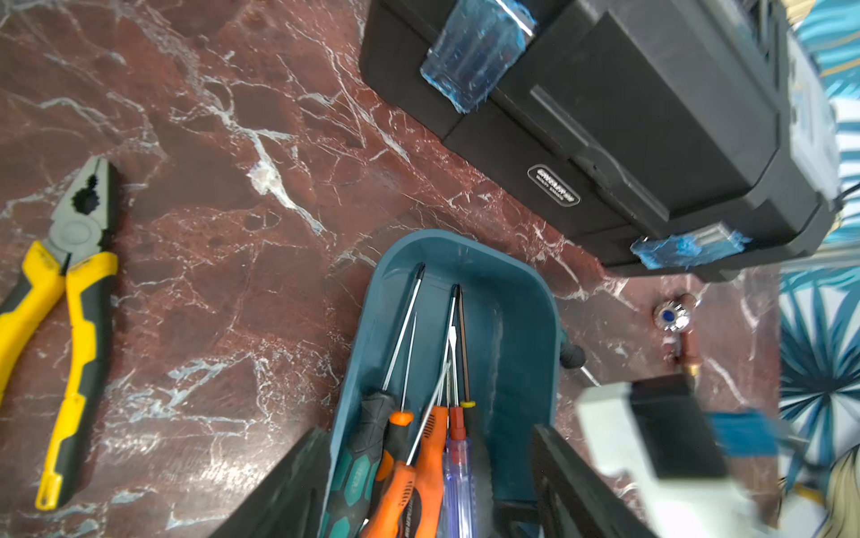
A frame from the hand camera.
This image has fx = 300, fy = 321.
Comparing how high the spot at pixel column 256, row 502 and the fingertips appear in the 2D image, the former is lower.
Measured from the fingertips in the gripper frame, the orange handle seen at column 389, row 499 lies 2.6 cm to the left, 12.7 cm down and 4.9 cm forward.
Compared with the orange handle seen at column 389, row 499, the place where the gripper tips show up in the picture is higher.
